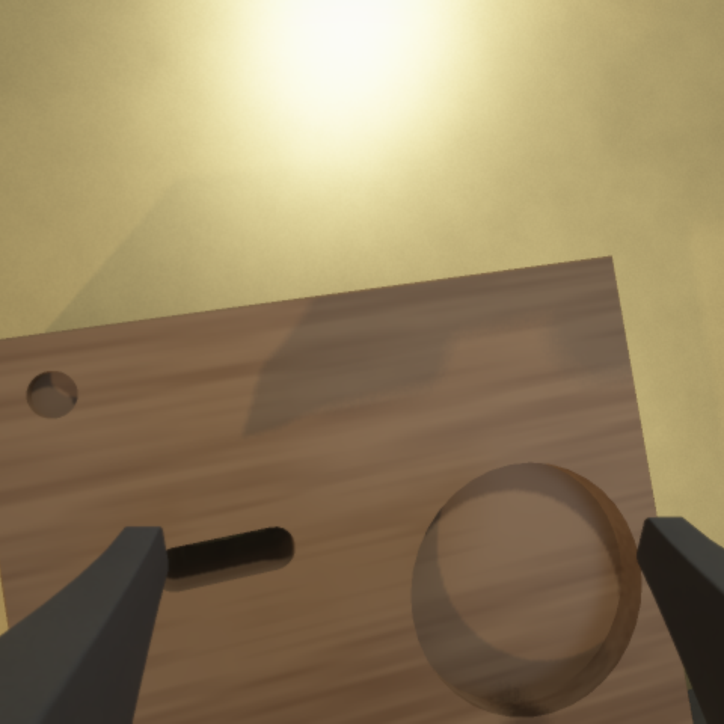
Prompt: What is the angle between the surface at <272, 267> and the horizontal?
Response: 0°

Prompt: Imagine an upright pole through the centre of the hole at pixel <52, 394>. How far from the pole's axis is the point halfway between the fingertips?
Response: 6.7 centimetres

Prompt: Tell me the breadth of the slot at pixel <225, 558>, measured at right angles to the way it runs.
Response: 0.9 centimetres

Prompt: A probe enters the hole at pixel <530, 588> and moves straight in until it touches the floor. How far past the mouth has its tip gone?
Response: 0.8 centimetres

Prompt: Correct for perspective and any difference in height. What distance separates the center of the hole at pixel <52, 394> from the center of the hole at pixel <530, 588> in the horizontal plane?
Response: 10.8 centimetres

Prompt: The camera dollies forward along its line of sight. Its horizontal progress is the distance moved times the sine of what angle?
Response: 13°

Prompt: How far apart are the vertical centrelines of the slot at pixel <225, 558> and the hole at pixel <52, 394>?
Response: 4.6 centimetres

